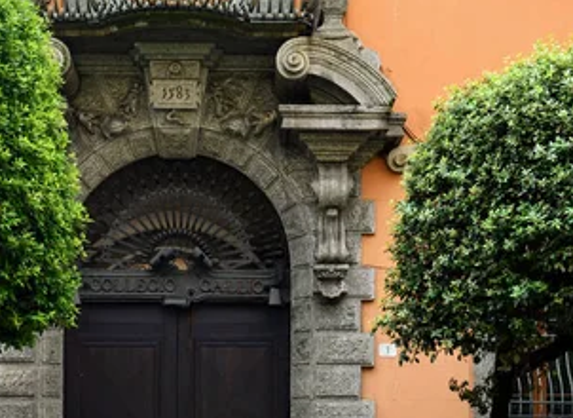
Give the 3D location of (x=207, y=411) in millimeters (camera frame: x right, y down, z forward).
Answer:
(-687, 1772, 12857)

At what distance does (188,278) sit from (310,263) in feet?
3.69

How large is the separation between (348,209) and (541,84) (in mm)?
3038

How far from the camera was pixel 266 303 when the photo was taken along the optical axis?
13.0 m

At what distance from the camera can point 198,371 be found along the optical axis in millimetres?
12884

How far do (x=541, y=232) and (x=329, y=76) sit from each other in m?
3.39

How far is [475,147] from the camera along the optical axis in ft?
32.6

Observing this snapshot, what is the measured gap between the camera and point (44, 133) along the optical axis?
9.88 m

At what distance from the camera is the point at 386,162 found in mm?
12747

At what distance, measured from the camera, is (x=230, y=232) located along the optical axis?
13.1 metres

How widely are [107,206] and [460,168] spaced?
13.4 feet

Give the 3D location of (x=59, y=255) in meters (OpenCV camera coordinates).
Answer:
(-1.52, 0.31, 9.81)

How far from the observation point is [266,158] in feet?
41.9

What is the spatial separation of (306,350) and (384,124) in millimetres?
2021

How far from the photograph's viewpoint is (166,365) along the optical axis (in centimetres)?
1287

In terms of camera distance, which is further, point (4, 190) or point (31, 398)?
point (31, 398)

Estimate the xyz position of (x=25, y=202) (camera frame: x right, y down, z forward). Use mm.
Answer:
(-1693, -46, 9503)

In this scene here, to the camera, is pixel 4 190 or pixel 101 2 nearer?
pixel 4 190

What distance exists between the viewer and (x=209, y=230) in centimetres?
1307

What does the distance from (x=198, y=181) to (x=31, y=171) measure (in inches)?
142

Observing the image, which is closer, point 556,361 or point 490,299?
point 490,299
